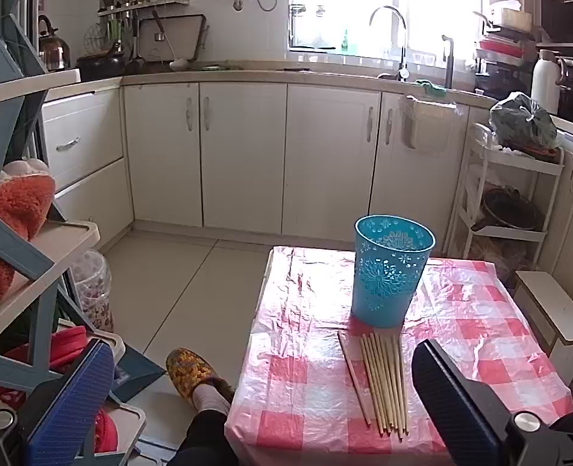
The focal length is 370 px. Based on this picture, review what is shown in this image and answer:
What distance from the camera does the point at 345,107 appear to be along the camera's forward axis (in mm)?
1393

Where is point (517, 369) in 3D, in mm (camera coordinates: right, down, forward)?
(383, 220, 495)

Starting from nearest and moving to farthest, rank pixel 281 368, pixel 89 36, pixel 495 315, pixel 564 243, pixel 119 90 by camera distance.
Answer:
pixel 281 368, pixel 495 315, pixel 564 243, pixel 119 90, pixel 89 36

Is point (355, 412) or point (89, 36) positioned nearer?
point (355, 412)

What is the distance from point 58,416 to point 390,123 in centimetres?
148.2

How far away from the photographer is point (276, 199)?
1601 millimetres

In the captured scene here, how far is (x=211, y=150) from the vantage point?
1.540m

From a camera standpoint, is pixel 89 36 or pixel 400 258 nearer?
pixel 400 258

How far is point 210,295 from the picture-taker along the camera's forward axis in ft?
4.526

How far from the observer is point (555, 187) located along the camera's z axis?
1.165 meters

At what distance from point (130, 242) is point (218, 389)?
41.07 inches

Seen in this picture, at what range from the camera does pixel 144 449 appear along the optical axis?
764 millimetres

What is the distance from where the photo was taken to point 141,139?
1.551 m

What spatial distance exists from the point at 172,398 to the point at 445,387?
39.42 inches

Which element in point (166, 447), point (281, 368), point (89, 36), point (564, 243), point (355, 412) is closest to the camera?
point (355, 412)

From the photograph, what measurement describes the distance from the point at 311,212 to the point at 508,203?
852 millimetres

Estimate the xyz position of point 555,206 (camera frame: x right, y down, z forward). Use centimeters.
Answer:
(106.6, -10.7, 118.1)

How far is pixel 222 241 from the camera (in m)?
1.742

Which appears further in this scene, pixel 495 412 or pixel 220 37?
pixel 220 37

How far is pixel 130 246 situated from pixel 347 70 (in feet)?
4.529

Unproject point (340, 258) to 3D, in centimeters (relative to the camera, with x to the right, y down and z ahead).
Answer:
(11.7, 5.5, 80.4)

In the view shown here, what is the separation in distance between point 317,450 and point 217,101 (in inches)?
53.67

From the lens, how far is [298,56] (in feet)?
5.972
